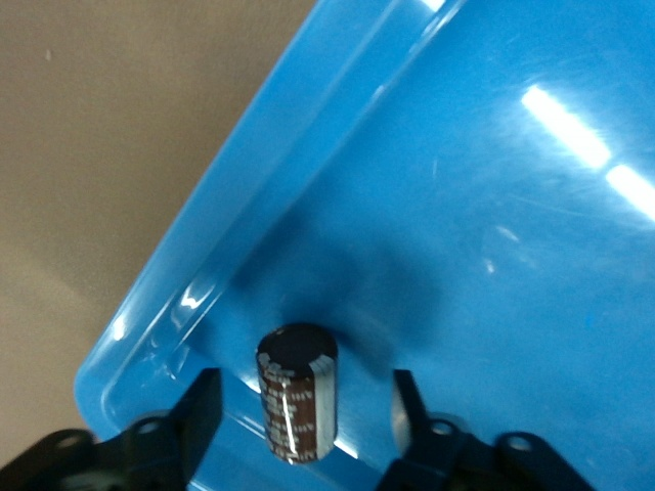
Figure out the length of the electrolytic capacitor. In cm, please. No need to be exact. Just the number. 5
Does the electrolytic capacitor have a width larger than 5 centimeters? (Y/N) N
